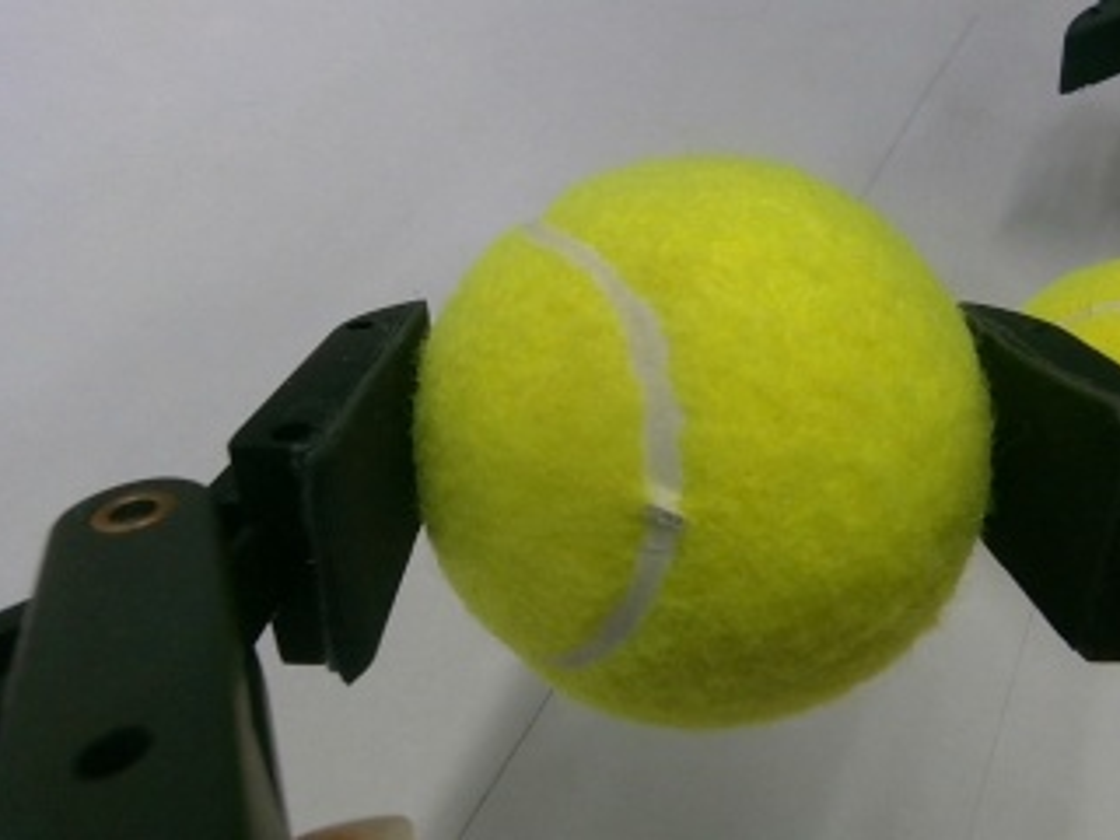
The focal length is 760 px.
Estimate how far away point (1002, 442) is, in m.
0.096
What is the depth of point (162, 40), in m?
0.242
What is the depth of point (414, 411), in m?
0.095
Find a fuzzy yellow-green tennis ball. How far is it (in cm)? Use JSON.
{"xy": [705, 414], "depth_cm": 7.3}
